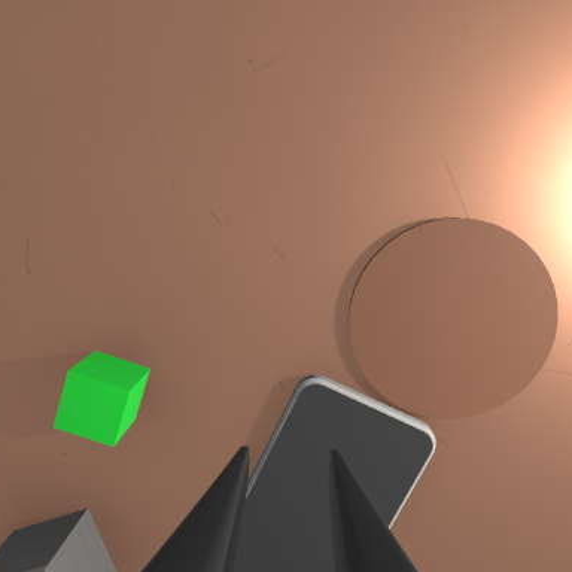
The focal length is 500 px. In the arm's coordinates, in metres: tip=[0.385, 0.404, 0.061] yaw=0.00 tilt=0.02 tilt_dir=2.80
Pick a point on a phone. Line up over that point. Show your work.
Phone: pixel (301, 474)
Spot straight below the gripper: (298, 346)
Gap right in the picture ~ 0.005 m
Gap up in the picture ~ -0.061 m
Picture right, in the arm's axes = (cos(yaw), sin(yaw)) = (cos(0.00), sin(0.00)) = (1.000, 0.000)
Picture up, in the arm's axes = (-sin(yaw), cos(yaw)) = (0.000, 1.000)
Move = gap right * picture right + gap up * picture up = 0.005 * (1.000, 0.000) + (-0.061) * (0.000, 1.000) = (0.005, -0.061) m
Goal = tip + move = (0.385, 0.404) + (0.005, -0.061) = (0.390, 0.343) m
Distance to move = sqrt(0.005**2 + (-0.061)**2) = 0.061 m
Lined up already (within 0.02 m)? 0.061 >= 0.02, so no
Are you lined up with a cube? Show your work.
Cube: pixel (102, 398)
Spot straight below the gripper: (298, 346)
Gap right in the picture ~ -0.083 m
Gap up in the picture ~ -0.019 m
Picture right, in the arm's axes = (cos(yaw), sin(yaw)) = (cos(0.00), sin(0.00)) = (1.000, 0.000)
Picture up, in the arm's axes = (-sin(yaw), cos(yaw)) = (0.000, 1.000)
Move = gap right * picture right + gap up * picture up = -0.083 * (1.000, 0.000) + (-0.019) * (0.000, 1.000) = (-0.083, -0.019) m
Goal = tip + move = (0.385, 0.404) + (-0.083, -0.019) = (0.302, 0.385) m
Distance to move = sqrt((-0.083)**2 + (-0.019)**2) = 0.085 m
Lined up (within 0.02 m)? 0.085 >= 0.02, so no
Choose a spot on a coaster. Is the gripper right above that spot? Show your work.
Coaster: pixel (453, 318)
Spot straight below the gripper: (298, 346)
Gap right in the picture ~ 0.070 m
Gap up in the picture ~ 0.019 m
Picture right, in the arm's axes = (cos(yaw), sin(yaw)) = (cos(0.00), sin(0.00)) = (1.000, 0.000)
Picture up, in the arm's axes = (-sin(yaw), cos(yaw)) = (0.000, 1.000)
Move = gap right * picture right + gap up * picture up = 0.070 * (1.000, 0.000) + 0.019 * (0.000, 1.000) = (0.070, 0.019) m
Goal = tip + move = (0.385, 0.404) + (0.070, 0.019) = (0.455, 0.423) m
Distance to move = sqrt(0.070**2 + 0.019**2) = 0.073 m
Lined up (within 0.02 m)? 0.073 >= 0.02, so no
